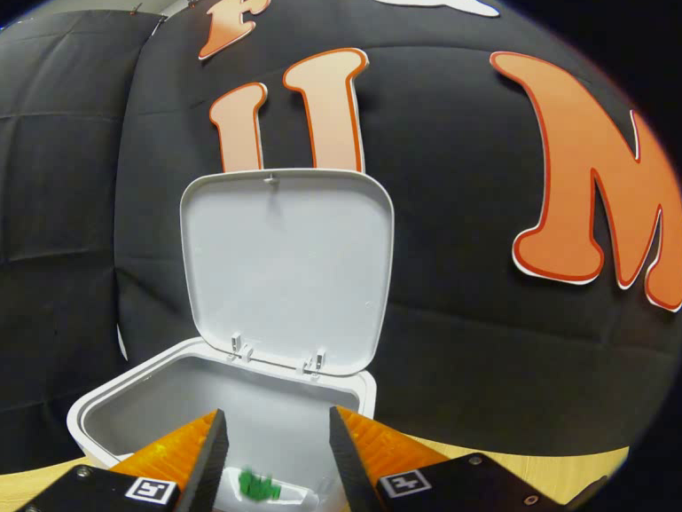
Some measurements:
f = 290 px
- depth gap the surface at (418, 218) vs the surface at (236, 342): 11.5 cm
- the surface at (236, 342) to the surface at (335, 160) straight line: 34.0 cm
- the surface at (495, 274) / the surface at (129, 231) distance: 73.0 cm
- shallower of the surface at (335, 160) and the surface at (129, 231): the surface at (335, 160)
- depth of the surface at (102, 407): 16.7 cm
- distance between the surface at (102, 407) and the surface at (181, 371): 13.2 cm
